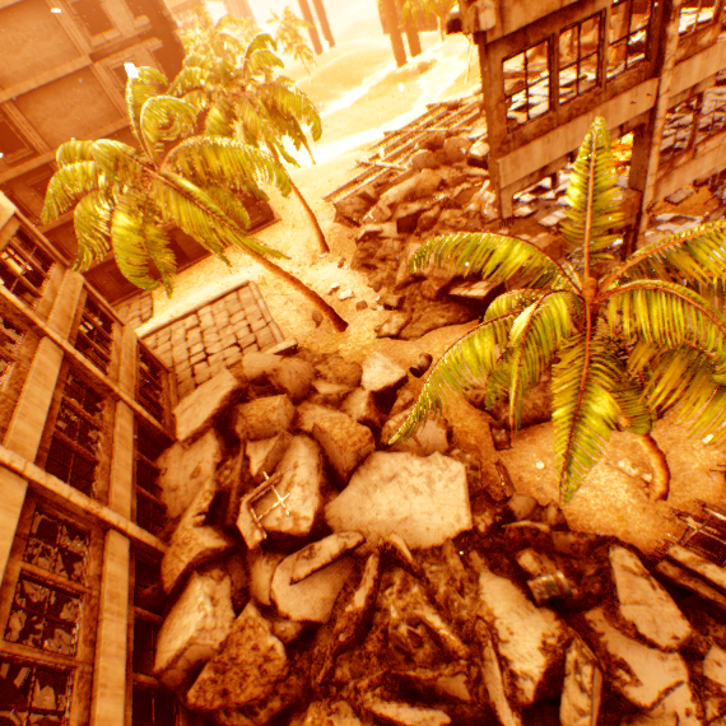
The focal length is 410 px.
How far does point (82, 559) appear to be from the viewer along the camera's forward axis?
392 inches

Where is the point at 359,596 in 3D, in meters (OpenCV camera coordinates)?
(-0.06, 5.28, 9.44)

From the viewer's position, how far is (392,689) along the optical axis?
852cm

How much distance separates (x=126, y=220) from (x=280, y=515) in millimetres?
10330

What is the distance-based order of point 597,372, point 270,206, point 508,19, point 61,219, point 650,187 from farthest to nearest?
point 270,206 > point 61,219 > point 650,187 > point 508,19 > point 597,372

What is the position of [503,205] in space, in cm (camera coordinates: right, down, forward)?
(360, -403, 1018)

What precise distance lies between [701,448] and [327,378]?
11.5 m

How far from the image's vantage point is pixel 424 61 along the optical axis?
58466mm

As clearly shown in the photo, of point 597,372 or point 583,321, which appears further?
point 583,321

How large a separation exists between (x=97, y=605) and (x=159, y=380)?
11.4 meters

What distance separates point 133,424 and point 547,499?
42.9 ft

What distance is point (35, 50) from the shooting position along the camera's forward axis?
21.1 metres

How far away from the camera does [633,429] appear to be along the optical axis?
7394mm

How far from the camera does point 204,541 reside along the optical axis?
10.8 m

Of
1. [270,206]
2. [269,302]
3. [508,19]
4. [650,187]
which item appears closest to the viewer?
[508,19]

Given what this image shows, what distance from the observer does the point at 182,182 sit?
12.6 m

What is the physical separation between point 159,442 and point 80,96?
2112cm

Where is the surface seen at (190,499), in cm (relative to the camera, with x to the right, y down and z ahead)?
(-540, 428, 1311)

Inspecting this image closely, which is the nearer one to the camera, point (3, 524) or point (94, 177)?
point (3, 524)

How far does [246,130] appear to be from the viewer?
1997 centimetres

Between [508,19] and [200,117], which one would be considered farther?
[200,117]

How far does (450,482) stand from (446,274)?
9.12 meters

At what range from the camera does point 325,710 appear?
8352 millimetres
